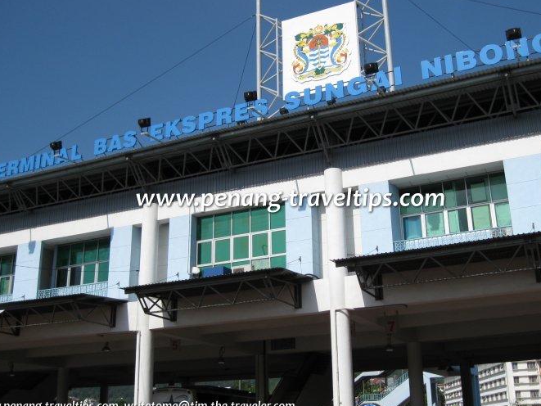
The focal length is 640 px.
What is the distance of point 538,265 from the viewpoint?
21.5 metres

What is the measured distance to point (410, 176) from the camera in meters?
25.9

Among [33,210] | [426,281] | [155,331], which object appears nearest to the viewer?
[426,281]

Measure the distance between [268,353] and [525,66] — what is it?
61.3 ft

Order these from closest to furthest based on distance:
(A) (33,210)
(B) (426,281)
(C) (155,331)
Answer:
1. (B) (426,281)
2. (C) (155,331)
3. (A) (33,210)

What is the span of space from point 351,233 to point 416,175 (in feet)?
11.9

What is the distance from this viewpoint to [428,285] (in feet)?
78.0

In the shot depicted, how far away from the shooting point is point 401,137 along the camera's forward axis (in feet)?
87.3

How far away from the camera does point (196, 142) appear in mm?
28891

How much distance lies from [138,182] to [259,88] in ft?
34.3

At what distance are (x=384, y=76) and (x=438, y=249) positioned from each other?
8570 mm

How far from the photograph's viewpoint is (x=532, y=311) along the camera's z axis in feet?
83.3

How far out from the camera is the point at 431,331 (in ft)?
97.1

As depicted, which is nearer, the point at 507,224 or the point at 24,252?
the point at 507,224

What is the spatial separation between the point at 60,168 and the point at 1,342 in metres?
9.11

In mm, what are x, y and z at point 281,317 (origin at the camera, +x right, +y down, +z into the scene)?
(439, 4682, 26405)

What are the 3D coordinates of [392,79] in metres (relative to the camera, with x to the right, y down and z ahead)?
(6.83, -6.90, 35.81)

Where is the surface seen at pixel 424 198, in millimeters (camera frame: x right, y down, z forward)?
(6396, -187, 26563)

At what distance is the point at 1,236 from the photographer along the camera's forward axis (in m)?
34.8

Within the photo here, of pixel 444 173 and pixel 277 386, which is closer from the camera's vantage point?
pixel 444 173

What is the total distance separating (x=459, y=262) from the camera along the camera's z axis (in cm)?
2299

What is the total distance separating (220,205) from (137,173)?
4.56m

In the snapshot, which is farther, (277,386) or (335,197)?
(277,386)
